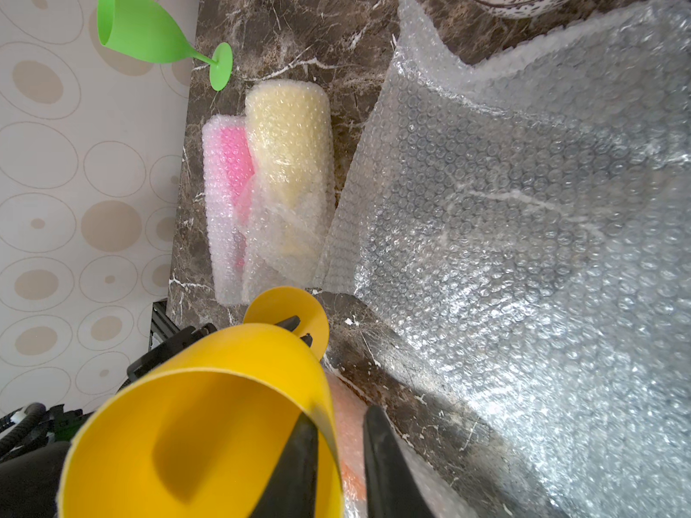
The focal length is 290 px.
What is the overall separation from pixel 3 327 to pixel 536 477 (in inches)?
33.04

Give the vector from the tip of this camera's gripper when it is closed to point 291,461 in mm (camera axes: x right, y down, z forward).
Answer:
(-12, -4, -25)

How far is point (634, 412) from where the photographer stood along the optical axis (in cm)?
20.6

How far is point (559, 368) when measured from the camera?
0.756 feet

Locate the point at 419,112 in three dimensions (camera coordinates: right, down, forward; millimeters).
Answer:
(75, -141, 299)

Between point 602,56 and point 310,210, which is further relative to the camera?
point 310,210

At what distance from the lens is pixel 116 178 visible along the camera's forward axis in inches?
23.09

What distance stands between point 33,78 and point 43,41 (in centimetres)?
5.8

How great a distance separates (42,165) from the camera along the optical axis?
1.636 ft

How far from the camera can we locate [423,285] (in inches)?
11.86

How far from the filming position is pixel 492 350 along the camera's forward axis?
0.859 feet

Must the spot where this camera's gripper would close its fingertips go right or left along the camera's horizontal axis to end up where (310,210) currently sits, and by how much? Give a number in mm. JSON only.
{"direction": "left", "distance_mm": 38}

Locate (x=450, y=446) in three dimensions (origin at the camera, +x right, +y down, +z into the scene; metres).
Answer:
(0.102, 0.171, 0.289)

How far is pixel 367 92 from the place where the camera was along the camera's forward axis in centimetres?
33.5

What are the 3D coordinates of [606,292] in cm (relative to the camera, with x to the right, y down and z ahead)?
(18.9, 2.2, 21.5)

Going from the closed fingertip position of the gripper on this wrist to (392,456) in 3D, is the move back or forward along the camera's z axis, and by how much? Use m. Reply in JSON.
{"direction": "back", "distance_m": 0.023}

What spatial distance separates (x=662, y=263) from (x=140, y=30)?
0.601 metres

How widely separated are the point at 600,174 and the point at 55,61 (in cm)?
76.8

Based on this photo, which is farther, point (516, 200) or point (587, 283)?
point (516, 200)

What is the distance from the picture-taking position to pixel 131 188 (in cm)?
61.2

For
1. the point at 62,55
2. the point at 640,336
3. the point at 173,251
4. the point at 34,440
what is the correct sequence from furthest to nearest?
the point at 173,251
the point at 62,55
the point at 34,440
the point at 640,336

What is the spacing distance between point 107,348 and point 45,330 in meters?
0.123

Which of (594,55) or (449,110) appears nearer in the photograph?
(594,55)

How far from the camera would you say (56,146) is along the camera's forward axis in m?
0.506

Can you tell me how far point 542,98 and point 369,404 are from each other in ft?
1.074

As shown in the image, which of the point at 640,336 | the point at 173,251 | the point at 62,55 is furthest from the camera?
the point at 173,251

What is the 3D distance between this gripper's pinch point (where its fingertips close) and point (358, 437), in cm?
21.7
